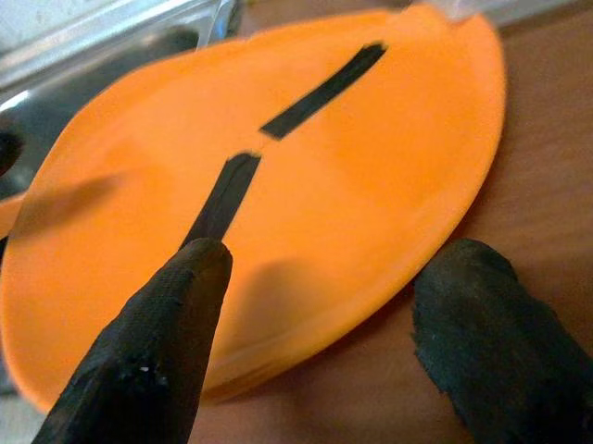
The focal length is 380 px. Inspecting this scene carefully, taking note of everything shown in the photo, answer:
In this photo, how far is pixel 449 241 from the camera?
0.11 metres

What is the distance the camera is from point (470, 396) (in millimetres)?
74

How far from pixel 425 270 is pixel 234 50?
0.682ft

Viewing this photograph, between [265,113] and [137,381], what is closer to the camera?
[137,381]

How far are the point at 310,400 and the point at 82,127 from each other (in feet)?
0.74

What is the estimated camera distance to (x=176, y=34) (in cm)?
38.3

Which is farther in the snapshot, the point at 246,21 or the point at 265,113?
the point at 246,21

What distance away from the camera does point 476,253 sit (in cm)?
8.4

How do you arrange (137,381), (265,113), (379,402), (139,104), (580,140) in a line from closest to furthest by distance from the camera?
1. (137,381)
2. (379,402)
3. (580,140)
4. (265,113)
5. (139,104)

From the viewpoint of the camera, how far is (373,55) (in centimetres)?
18.2

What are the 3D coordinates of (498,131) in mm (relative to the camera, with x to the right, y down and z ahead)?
(65, -27, 119)

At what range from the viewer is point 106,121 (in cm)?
23.8

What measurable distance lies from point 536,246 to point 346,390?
66 millimetres

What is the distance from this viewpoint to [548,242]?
4.02 inches

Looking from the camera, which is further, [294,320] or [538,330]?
[294,320]

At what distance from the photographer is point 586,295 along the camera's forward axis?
9.3 centimetres

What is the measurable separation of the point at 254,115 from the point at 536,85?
123mm

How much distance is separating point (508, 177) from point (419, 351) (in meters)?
0.07

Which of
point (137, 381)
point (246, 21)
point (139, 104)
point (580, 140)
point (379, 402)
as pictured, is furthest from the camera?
point (246, 21)

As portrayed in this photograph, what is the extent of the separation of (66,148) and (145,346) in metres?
0.21

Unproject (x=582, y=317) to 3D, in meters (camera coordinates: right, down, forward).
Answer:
(0.071, 0.025, 0.092)

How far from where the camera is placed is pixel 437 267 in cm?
8.7

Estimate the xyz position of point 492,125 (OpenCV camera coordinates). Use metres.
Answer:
(0.064, -0.030, 0.120)
